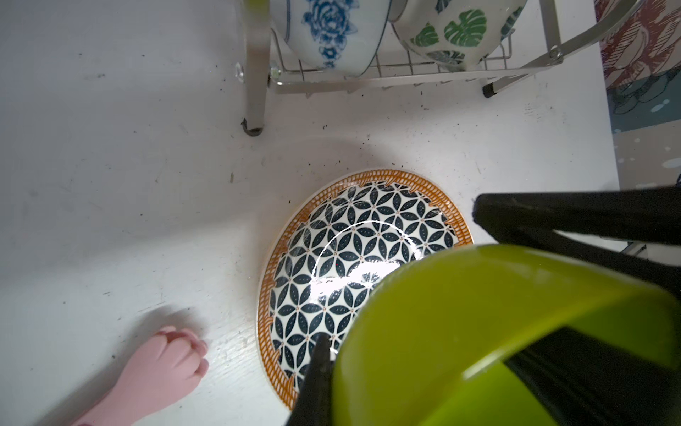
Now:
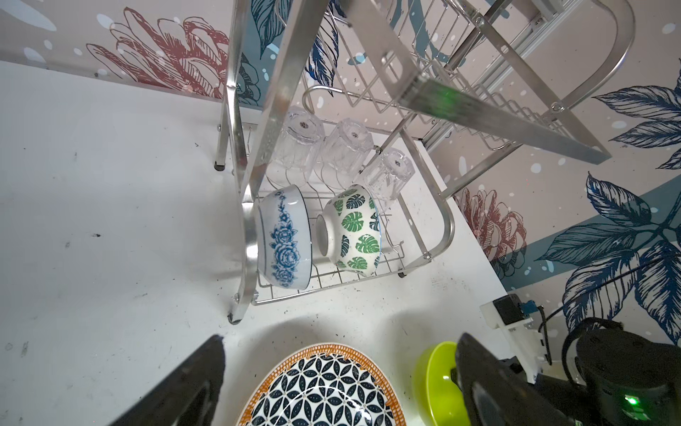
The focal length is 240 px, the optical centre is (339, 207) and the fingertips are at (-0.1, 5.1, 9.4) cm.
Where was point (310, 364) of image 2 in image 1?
[363, 193]
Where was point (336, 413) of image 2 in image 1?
[391, 248]
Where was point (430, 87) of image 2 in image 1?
out of view
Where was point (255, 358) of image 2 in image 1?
[287, 181]
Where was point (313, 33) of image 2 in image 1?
out of view
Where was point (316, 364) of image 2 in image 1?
[370, 195]
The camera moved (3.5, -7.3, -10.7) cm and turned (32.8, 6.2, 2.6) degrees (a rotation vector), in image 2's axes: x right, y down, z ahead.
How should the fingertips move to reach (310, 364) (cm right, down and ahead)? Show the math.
Same point in image 1: (363, 193)
Lens distortion: small
With the camera's turn undone = (363, 193) rotated by (-32.8, -6.2, -2.6) degrees = (341, 342)
Disparity in x = 341 − 310 = 31 px
Pixels from centre = 341 − 339 = 2 px
Depth = (focal length × move right − pixels from centre × move ahead) ÷ disparity = (240 × 3.5 − 2 × (-10.7)) ÷ 31 = (840 − (-21.4)) ÷ 31 = 861.4 ÷ 31 = 27.8 cm
Right of the camera ≈ -3.3 cm
Down from the camera ≈ 17.0 cm
Offset = (right, down, depth) − fingertips = (-3.3, 17.0, 27.8) − (-0.1, 5.1, 9.4) = (-3.2, 11.9, 18.4) cm
Would the fingertips close on that exact spot? no
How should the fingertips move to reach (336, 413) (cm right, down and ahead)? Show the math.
Same point in image 1: (391, 248)
Lens distortion: small
With the camera's turn undone = (391, 248) rotated by (-32.8, -6.2, -2.6) degrees = (382, 421)
Disparity in x = 382 − 336 = 46 px
Pixels from centre = 382 − 339 = 43 px
Depth = (focal length × move right − pixels from centre × move ahead) ÷ disparity = (240 × 3.5 − 43 × (-10.7)) ÷ 46 = (840 − (-460.1)) ÷ 46 = 1300.1 ÷ 46 = 28.3 cm
Right of the camera ≈ -0.4 cm
Down from the camera ≈ 22.7 cm
Offset = (right, down, depth) − fingertips = (-0.4, 22.7, 28.3) − (-0.1, 5.1, 9.4) = (-0.3, 17.6, 18.9) cm
Would the fingertips close on that exact spot? no
